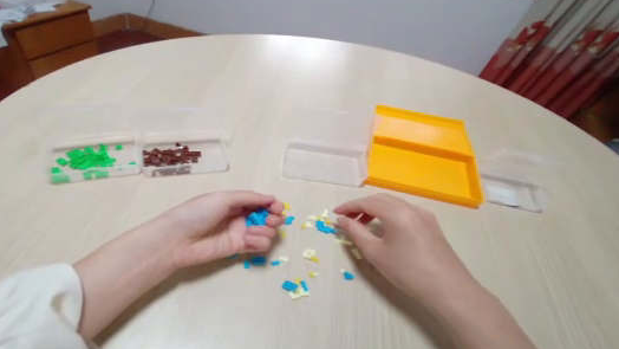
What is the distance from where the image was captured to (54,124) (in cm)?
41.1

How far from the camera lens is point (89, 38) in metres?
1.570

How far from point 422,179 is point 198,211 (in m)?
0.282

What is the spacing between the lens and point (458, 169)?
0.496 metres

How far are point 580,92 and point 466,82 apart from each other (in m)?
1.314

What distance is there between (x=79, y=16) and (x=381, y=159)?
5.532 feet

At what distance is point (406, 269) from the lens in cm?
29.1

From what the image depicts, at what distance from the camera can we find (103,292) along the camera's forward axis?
237mm

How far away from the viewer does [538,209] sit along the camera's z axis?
0.476 m

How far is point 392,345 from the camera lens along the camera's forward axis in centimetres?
31.5

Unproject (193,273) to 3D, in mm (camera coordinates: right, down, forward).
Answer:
(-100, 111, 321)

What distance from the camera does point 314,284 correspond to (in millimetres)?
337

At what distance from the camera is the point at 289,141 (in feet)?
1.553

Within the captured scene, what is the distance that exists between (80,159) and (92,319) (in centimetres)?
23.4

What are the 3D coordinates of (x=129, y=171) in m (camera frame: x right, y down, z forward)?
(-0.196, -0.004, 0.384)

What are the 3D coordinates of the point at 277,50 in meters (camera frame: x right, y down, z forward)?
(-0.063, -0.307, 0.680)

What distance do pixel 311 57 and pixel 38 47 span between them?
4.499ft
